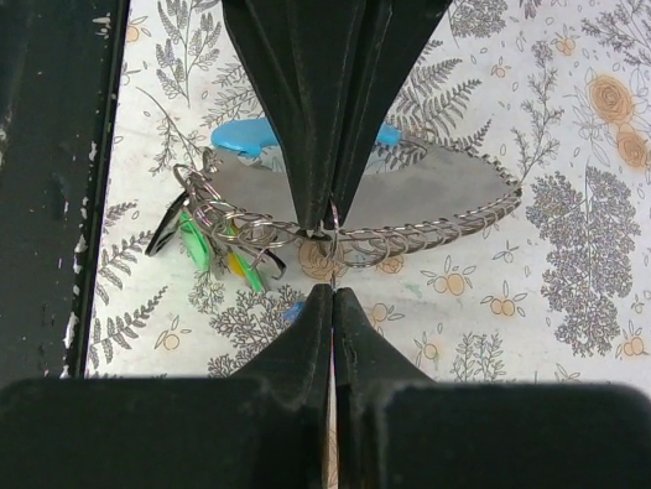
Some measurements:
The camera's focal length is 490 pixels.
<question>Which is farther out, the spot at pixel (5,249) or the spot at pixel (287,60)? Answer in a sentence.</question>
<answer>Between the spot at pixel (5,249) and the spot at pixel (287,60), the greater distance from the camera belongs to the spot at pixel (5,249).</answer>
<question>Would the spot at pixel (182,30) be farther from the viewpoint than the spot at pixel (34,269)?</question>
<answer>yes</answer>
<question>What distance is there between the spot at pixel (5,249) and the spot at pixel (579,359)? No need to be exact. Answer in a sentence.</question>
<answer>The straight-line distance between the spot at pixel (5,249) and the spot at pixel (579,359) is 322 mm.</answer>
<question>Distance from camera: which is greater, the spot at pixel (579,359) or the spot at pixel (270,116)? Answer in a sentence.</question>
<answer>Comparing how far the spot at pixel (579,359) and the spot at pixel (270,116) are from the camera, the farther is the spot at pixel (579,359).</answer>
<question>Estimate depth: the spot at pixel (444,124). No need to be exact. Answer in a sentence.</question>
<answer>The camera is separated from the spot at pixel (444,124) by 308 mm.</answer>
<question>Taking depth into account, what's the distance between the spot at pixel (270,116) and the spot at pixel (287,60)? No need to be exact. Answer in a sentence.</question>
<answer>The 3D distance between the spot at pixel (270,116) and the spot at pixel (287,60) comes to 26 mm.</answer>
